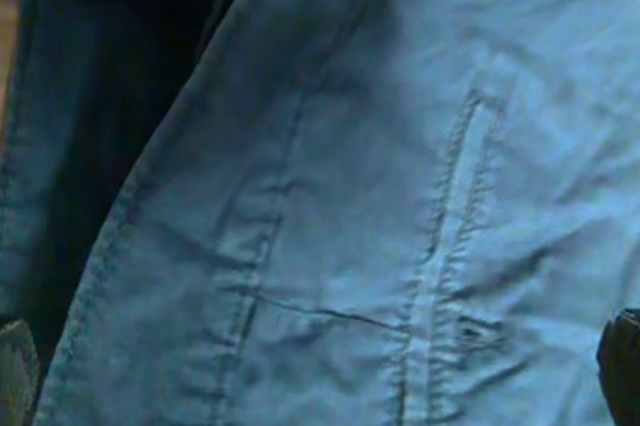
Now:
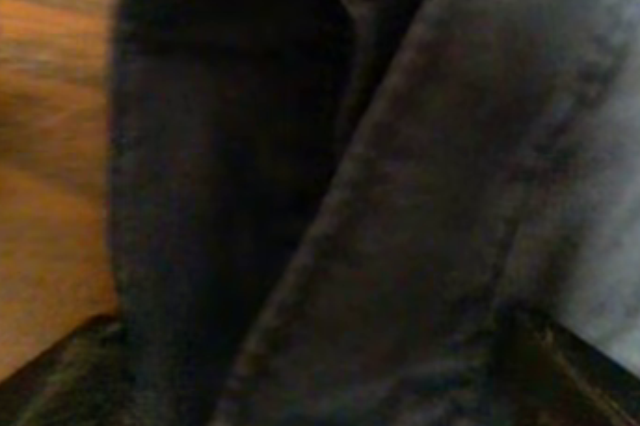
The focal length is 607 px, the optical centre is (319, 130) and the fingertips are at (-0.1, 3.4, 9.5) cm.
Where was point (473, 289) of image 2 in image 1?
[273, 159]
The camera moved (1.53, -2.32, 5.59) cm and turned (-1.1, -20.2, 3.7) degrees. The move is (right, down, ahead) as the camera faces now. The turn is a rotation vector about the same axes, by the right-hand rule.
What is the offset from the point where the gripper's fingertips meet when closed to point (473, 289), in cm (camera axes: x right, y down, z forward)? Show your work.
In image 1: (273, 159)
Lens distortion: small
Without the rotation = (273, 159) rotated by (1.1, 20.2, -3.7) degrees = (493, 144)
Parallax in y = 144 - 289 = -145 px
Pixels from centre = 144 - 130 = 14 px
Depth = (focal length · move down - pixels from centre · move ahead) / parallax = (607 · (-2.32) - 14 · 5.59) / (-145) = (-1408.24 - 78.26) / (-145) = -1486.5 / (-145) = 10.3 cm
Right of the camera = (x - centre x) · depth / focal length = (473 - 319) · 10.3 / 607 = 2.6 cm
Down from the camera = (y - centre y) · depth / focal length = (289 - 130) · 10.3 / 607 = 2.7 cm
From the fingertips = (right, down, depth) - fingertips = (2.6, 2.7, 10.3) - (-0.1, 3.4, 9.5) = (2.7, -0.7, 0.8) cm
Between the fingers? maybe
